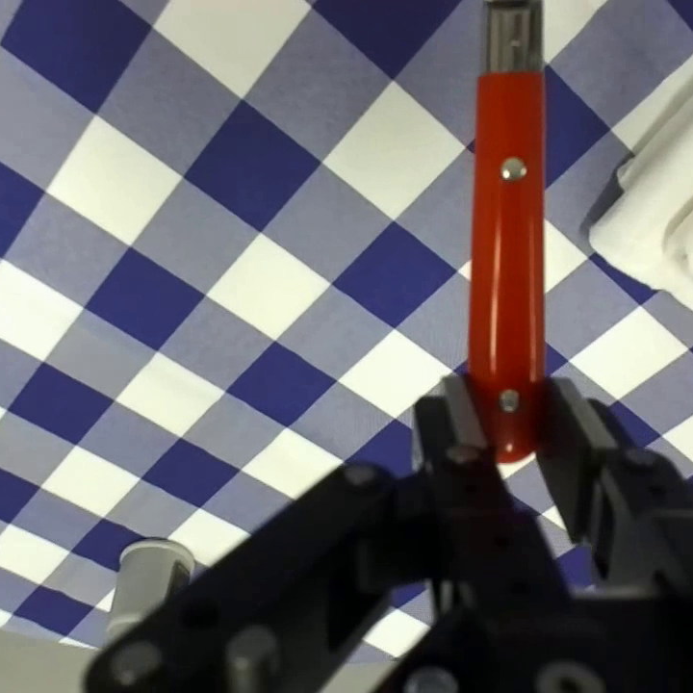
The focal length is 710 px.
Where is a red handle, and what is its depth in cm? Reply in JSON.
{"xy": [505, 272], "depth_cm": 16.0}
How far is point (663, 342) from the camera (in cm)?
35.2
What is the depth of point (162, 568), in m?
0.438
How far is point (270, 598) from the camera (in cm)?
9.2
